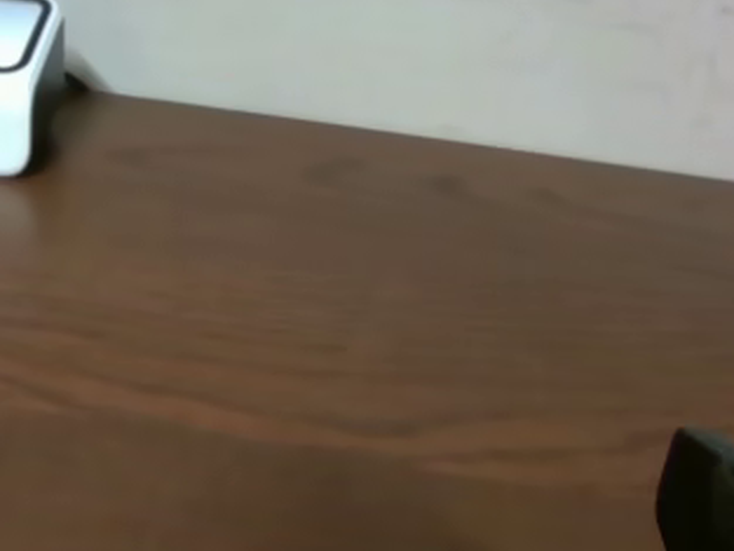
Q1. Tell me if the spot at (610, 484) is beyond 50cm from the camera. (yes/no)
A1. no

